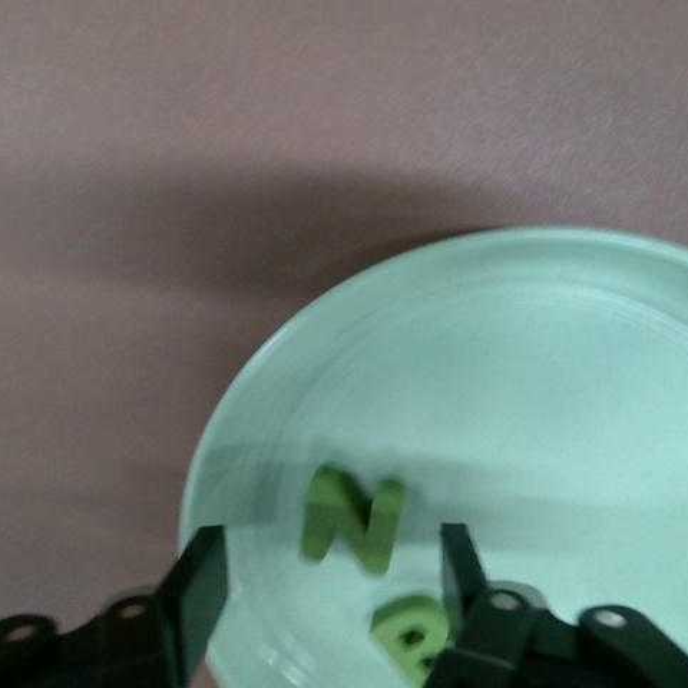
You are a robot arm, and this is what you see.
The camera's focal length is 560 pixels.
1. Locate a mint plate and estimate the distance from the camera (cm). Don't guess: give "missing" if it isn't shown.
(652, 429), 16.4cm
